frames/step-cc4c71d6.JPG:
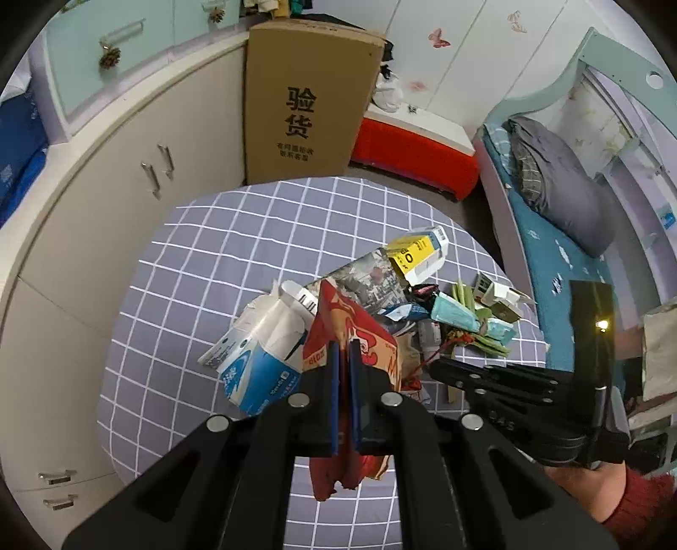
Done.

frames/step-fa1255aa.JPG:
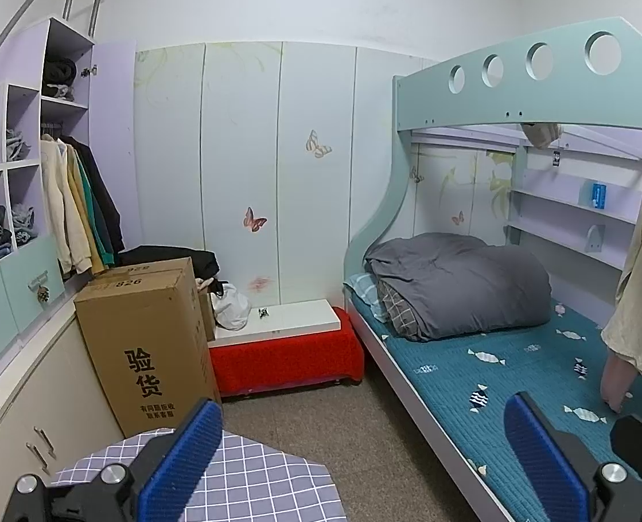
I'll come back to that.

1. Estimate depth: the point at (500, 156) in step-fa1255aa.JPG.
201.7cm from the camera.
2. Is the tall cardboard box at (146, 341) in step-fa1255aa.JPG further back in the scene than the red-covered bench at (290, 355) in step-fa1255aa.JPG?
no
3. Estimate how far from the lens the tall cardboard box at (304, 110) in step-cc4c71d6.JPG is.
Close to 78.3cm.
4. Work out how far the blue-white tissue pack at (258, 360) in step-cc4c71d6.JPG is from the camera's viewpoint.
Roughly 19.6cm from the viewpoint.
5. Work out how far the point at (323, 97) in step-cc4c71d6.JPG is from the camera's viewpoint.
Roughly 72.8cm.
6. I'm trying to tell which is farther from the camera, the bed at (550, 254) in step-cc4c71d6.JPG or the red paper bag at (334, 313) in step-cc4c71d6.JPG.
The bed lies farther out.
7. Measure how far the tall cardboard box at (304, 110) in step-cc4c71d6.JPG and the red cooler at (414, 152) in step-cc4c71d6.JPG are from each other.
Roughly 69.5cm in a straight line.
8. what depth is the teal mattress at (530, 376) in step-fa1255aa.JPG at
The teal mattress at (530, 376) in step-fa1255aa.JPG sits about 115.2cm away.
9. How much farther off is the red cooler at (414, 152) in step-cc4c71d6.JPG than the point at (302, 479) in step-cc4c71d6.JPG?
Depth difference is 103.8cm.
